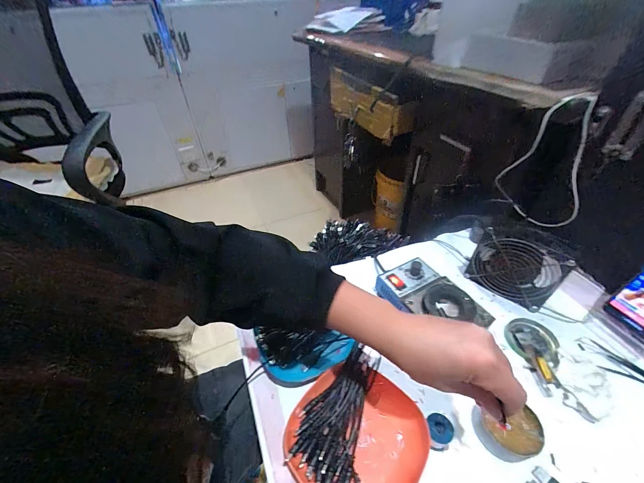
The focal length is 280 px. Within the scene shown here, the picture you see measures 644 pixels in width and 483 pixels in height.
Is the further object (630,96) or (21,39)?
(21,39)

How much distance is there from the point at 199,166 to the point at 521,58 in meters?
1.647

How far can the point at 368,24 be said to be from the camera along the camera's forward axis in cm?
110.9

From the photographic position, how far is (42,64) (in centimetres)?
73.3

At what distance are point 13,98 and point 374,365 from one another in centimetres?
115.8

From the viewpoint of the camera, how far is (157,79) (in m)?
1.392

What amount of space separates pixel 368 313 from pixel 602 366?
1.207 feet

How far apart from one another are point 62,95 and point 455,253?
3.593 feet

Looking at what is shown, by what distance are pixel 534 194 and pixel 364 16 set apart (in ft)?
3.168

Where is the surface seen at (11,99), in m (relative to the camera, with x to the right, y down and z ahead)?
(-0.864, -0.396, 0.789)

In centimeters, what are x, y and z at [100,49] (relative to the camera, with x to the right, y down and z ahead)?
(-101.6, -88.3, 130.6)

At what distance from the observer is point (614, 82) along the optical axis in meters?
0.404

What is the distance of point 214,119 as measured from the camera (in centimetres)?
158.3

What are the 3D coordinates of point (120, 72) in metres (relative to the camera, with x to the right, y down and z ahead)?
(-0.977, -0.822, 1.378)

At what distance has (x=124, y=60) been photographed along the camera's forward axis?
133.2 cm

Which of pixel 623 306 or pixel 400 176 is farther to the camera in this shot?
pixel 400 176

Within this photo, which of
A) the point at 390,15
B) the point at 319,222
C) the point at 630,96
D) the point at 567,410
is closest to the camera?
the point at 567,410

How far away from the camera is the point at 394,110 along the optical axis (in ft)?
2.519

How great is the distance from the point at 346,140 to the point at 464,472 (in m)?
0.966

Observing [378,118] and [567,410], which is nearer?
[567,410]

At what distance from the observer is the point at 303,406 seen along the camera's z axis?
0.340 metres

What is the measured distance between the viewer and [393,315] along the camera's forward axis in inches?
10.79

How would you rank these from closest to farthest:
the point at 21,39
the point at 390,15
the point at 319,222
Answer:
the point at 21,39 < the point at 390,15 < the point at 319,222
